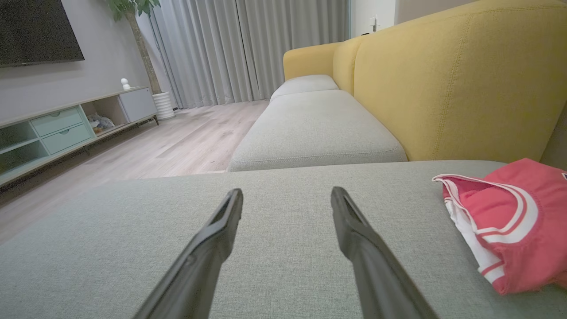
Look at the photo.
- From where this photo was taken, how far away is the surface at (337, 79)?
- It's roughly 2.15 meters from the lens.
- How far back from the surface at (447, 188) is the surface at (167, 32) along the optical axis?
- About 3.00 meters further away.
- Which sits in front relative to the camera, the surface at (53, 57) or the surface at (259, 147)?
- The surface at (259, 147) is closer to the camera.
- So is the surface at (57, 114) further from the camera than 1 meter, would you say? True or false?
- true
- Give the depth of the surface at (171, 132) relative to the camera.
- 2.46 meters or so.
